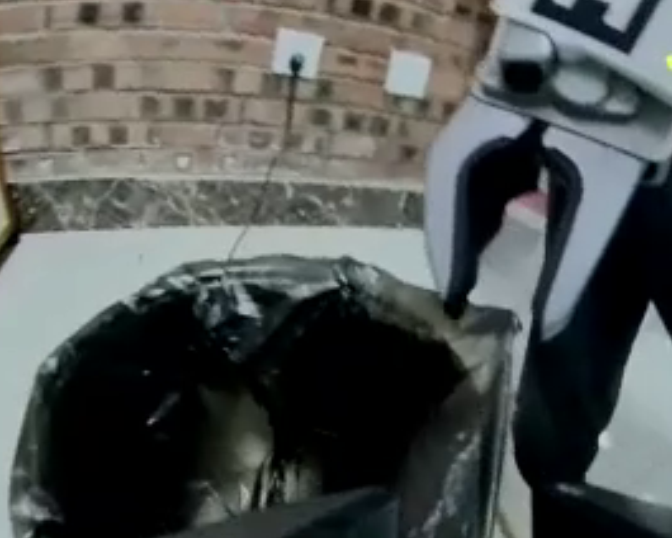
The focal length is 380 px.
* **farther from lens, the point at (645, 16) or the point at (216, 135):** point at (216, 135)
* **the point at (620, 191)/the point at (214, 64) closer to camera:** point at (620, 191)
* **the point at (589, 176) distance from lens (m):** 0.142
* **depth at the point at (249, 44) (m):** 0.743
